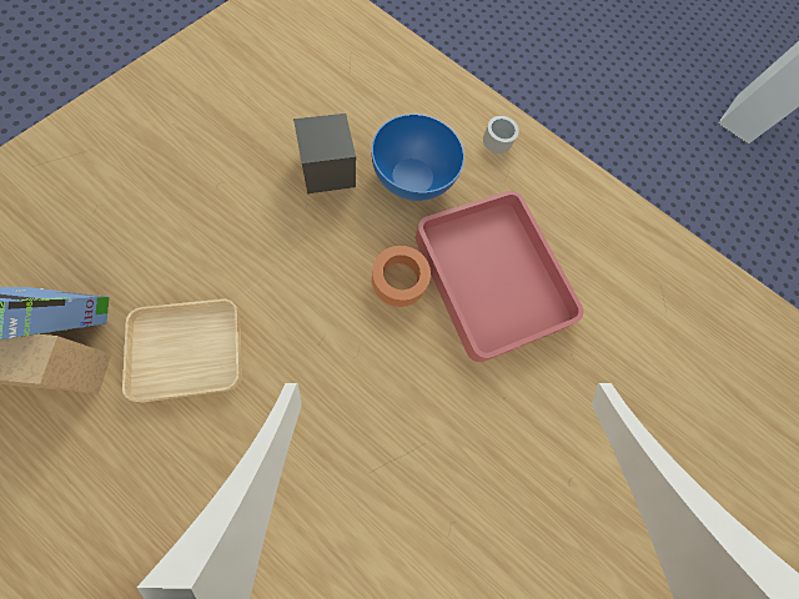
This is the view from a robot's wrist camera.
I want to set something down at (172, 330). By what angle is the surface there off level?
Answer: 0 deg
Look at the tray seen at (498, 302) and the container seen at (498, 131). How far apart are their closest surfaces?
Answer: 56 millimetres
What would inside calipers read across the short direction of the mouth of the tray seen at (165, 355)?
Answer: 70 millimetres
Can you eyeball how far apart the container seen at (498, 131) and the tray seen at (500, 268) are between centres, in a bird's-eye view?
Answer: 152 millimetres
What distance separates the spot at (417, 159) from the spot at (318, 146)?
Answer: 104 millimetres
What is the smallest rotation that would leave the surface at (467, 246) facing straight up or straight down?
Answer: 0 deg
